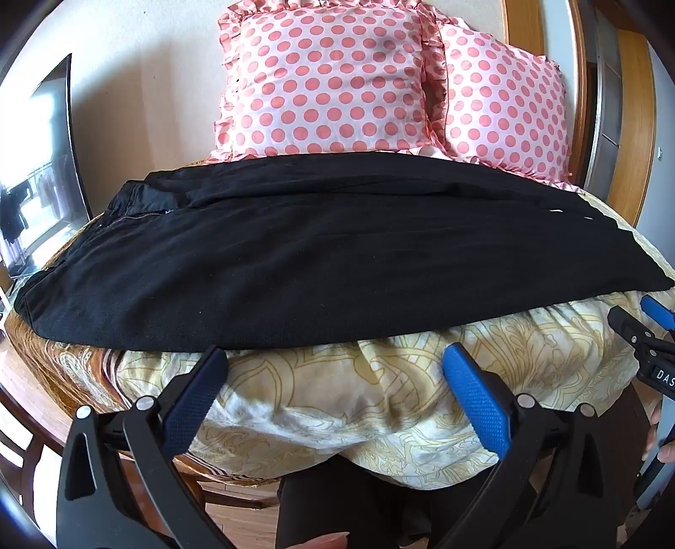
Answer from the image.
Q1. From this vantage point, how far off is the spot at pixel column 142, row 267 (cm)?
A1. About 16.2 centimeters

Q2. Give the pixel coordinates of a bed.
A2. column 380, row 401

